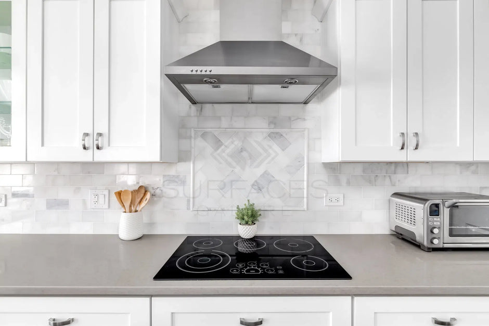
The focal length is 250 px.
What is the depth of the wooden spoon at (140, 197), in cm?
163.3
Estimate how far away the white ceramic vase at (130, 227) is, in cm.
156.2
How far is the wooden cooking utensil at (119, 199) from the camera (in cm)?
158.5
